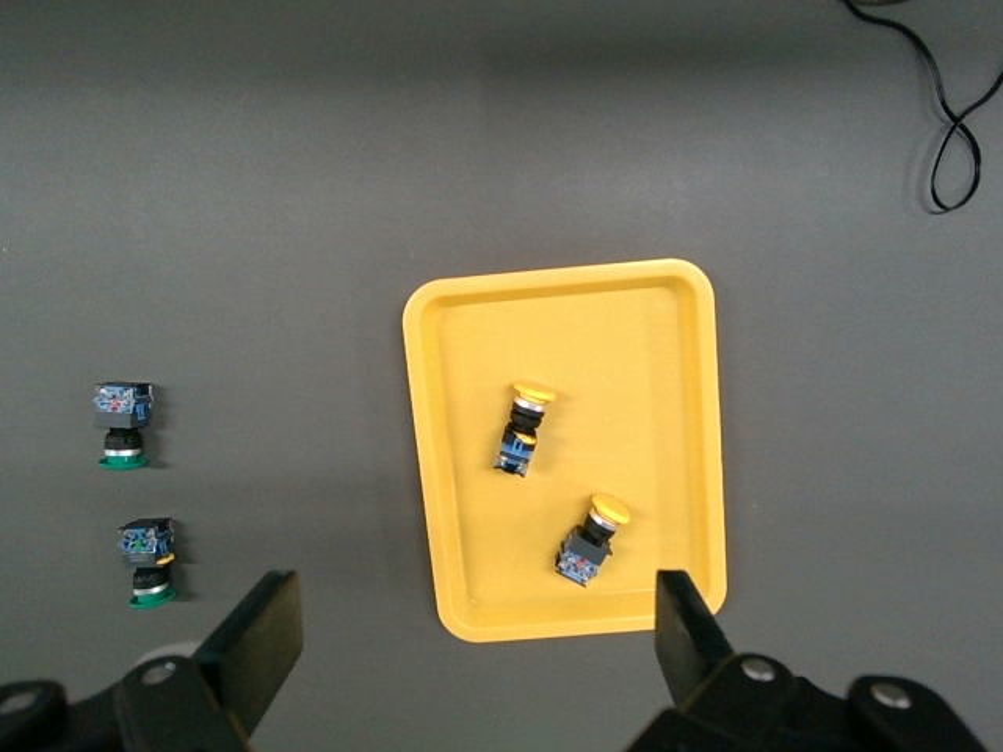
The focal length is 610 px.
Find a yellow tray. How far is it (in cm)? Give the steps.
Location: (618, 337)
Opposite edges: (554, 270), (585, 634)
Apparent size = √((585 - 554)² + (634 - 270)²) = 365 px
Actual size ≈ 33.3 cm
Distance from the camera = focal length · actual size / apparent size = 610 · 33.3 / 365 = 55.7 cm
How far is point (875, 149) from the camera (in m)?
0.517
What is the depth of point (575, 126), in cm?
52.2
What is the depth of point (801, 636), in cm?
58.3
